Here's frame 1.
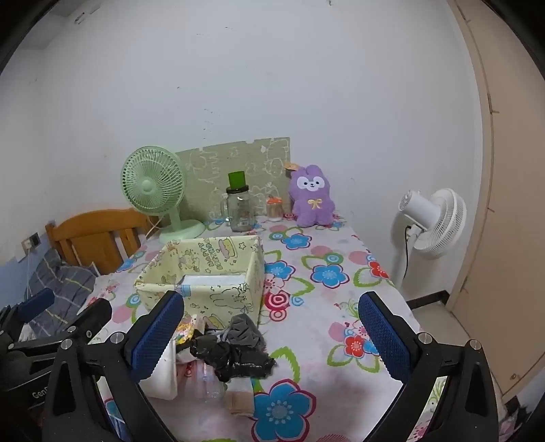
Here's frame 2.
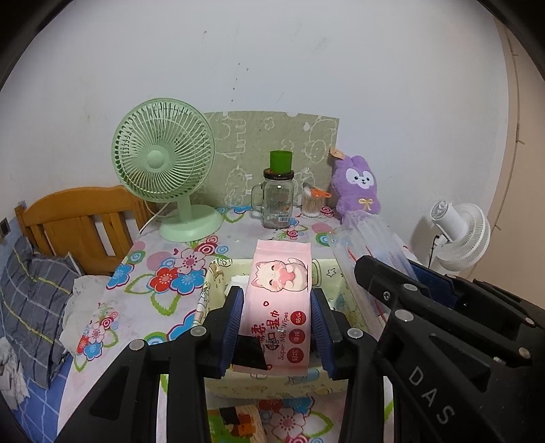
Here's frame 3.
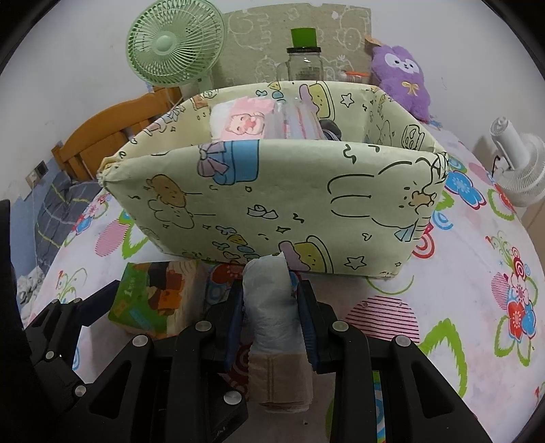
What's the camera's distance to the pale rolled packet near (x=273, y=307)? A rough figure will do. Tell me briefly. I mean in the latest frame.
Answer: Close to 11 cm.
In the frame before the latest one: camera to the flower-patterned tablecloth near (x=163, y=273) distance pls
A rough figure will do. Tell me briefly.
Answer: The depth is 37 cm.
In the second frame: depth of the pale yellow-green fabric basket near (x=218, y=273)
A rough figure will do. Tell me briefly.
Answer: Depth: 26 cm.
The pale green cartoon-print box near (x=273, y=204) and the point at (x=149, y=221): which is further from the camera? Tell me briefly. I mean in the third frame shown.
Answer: That would be the point at (x=149, y=221).
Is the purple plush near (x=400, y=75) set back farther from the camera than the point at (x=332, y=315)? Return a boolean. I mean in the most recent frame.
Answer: True
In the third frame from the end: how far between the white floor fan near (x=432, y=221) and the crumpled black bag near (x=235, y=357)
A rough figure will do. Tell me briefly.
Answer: Approximately 76 cm.
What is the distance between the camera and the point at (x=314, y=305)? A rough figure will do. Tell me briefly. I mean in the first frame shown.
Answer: Around 35 cm.
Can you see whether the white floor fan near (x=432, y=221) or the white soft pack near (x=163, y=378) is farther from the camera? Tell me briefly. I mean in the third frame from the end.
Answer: The white floor fan, it's more distant.
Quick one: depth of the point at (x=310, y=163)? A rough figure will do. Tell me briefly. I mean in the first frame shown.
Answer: It's 72 cm away.
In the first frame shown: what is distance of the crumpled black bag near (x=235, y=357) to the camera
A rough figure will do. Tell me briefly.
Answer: Depth: 22 cm.
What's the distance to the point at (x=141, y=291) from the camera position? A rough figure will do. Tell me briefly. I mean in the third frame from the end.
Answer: That's 28 cm.
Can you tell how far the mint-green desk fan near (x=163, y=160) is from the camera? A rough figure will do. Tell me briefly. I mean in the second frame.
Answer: Roughly 32 cm.
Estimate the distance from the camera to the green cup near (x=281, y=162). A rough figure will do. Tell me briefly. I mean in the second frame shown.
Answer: Roughly 45 cm from the viewpoint.
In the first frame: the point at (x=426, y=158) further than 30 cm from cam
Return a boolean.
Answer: True
